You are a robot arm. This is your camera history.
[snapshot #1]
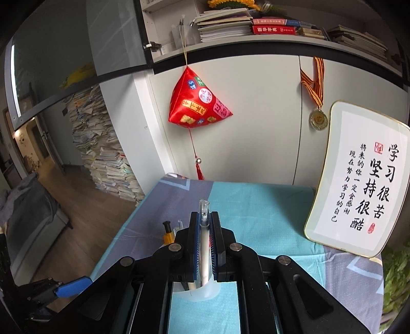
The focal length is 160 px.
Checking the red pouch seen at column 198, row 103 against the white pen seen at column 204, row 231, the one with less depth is the white pen.
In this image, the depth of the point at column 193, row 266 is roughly 7 centimetres.
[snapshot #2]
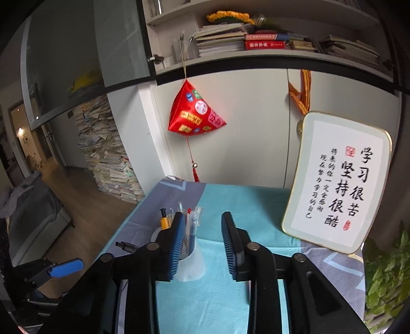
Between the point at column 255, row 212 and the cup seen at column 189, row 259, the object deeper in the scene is the point at column 255, row 212.
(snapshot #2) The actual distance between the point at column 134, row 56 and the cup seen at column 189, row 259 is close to 70 centimetres.
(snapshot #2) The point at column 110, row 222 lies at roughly 112 centimetres from the camera.
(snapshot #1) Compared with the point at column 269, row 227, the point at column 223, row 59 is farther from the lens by 11 centimetres.
